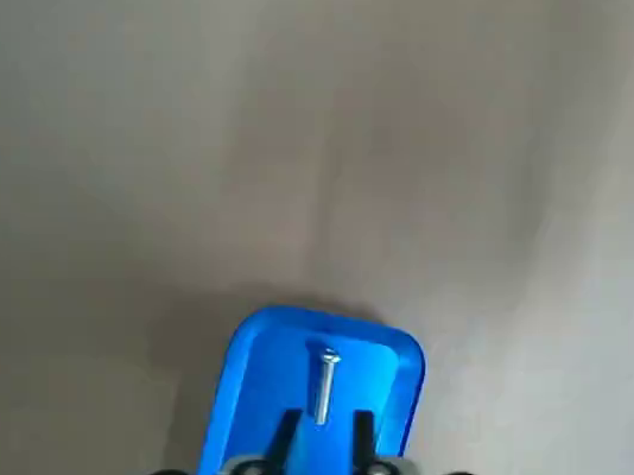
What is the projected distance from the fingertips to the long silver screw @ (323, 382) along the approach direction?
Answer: The long silver screw @ (323, 382): 3.0 centimeters.
